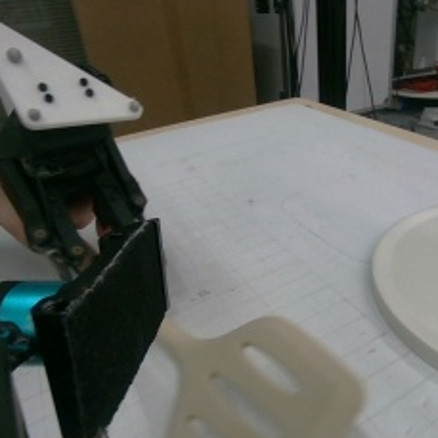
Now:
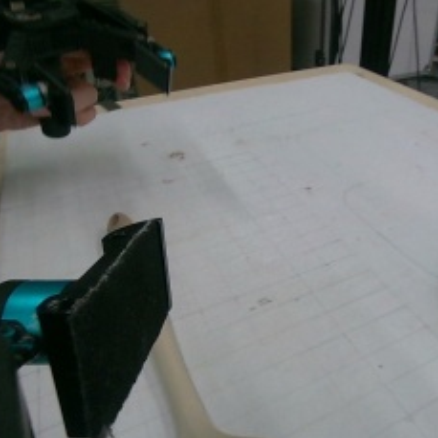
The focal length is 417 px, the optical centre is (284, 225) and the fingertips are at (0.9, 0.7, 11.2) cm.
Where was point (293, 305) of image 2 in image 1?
[229, 294]
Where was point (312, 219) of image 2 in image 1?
[252, 225]
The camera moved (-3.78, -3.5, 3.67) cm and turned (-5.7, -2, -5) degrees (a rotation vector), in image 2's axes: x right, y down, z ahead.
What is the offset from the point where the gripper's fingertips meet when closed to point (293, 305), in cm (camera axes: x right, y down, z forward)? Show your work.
Match in image 1: (229, 294)
Lens distortion: small
With the camera's turn undone = (229, 294) rotated by (5.7, 2, 5) degrees = (240, 247)
Shift in y = 247 - 305 = -58 px
Pixels from centre = 247 - 225 = 22 px
Depth = (focal length * move down - pixels from centre * move ahead) / shift = (417 * (-3.5) - 22 * 3.67) / (-58) = (-1459.5 - 80.74) / (-58) = -1540.24 / (-58) = 26.6 cm
Right of the camera = (x - centre x) * depth / focal length = (293 - 284) * 26.6 / 417 = 0.6 cm
Down from the camera = (y - centre y) * depth / focal length = (305 - 225) * 26.6 / 417 = 5.1 cm
From the fingertips = (right, down, depth) - fingertips = (0.6, 5.1, 26.6) - (0.9, 0.7, 11.2) = (-0.3, 4.4, 15.4) cm
Would closing now pinch that exact spot? no
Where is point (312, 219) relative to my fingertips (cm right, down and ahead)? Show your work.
Match in image 1: (252, 225)
Lens distortion: small
With the camera's turn undone = (252, 225) rotated by (5.7, 2, 5) degrees = (268, 181)
Shift in x = 268 - 312 = -44 px
Pixels from centre = 268 - 284 = -16 px
Depth = (focal length * move right - pixels from centre * move ahead) / shift = (417 * (-3.78) - (-16) * 3.67) / (-44) = (-1576.26 - (-58.72)) / (-44) = -1517.54 / (-44) = 34.5 cm
Right of the camera = (x - centre x) * depth / focal length = (312 - 284) * 34.5 / 417 = 2.3 cm
Down from the camera = (y - centre y) * depth / focal length = (219 - 225) * 34.5 / 417 = -0.5 cm
From the fingertips = (right, down, depth) - fingertips = (2.3, -0.5, 34.5) - (0.9, 0.7, 11.2) = (1.4, -1.2, 23.3) cm
Would closing now pinch that exact spot? no
